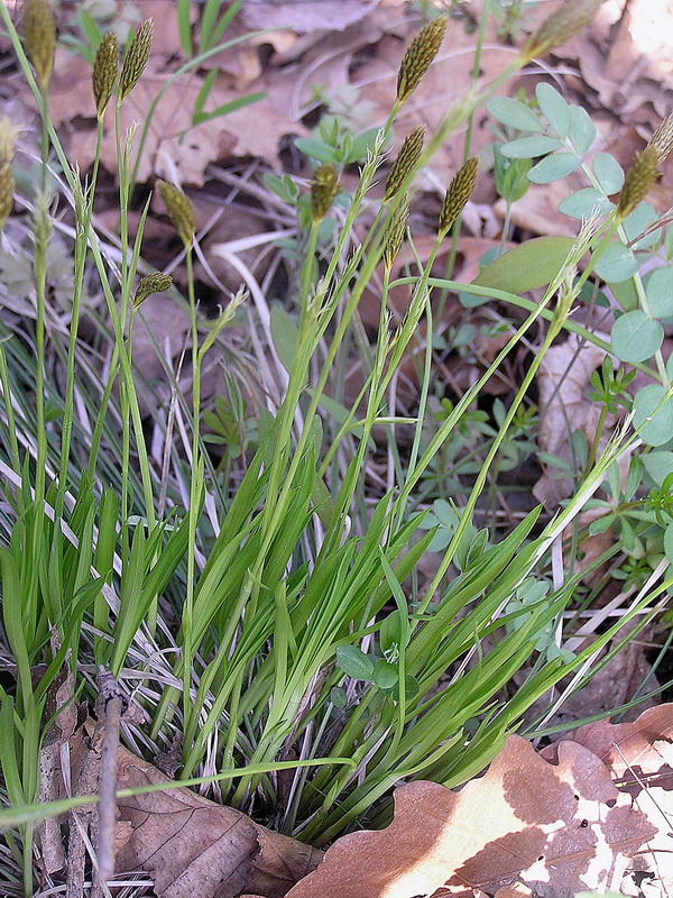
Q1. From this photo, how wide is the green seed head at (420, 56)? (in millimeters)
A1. About 6 millimeters

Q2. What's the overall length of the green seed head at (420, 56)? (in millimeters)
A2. About 21 millimeters

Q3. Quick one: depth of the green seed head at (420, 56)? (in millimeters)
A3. About 244 millimeters

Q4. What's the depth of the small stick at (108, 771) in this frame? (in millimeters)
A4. About 224 millimeters

